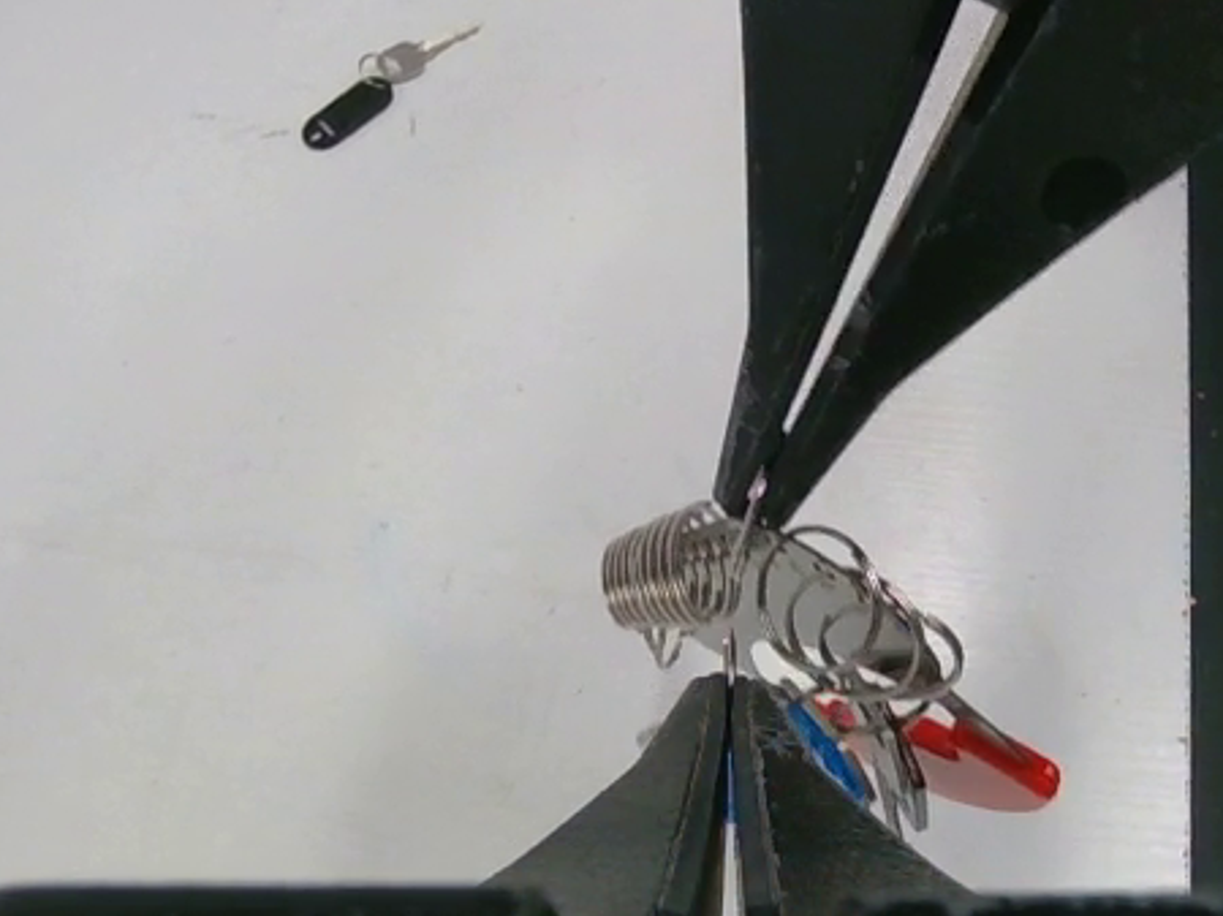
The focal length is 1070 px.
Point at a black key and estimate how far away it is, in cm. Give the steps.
Pixel: (368, 99)
Edges: (309, 142), (389, 82)
Size in pixels = √((389 - 309)² + (142 - 82)²) = 100 px
Actual size ≈ 4.7 cm
Distance = focal length · actual size / size in pixels = 1070 · 4.7 / 100 = 50.3 cm
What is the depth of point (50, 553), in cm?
42.4
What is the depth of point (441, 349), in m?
0.441
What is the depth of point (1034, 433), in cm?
39.7
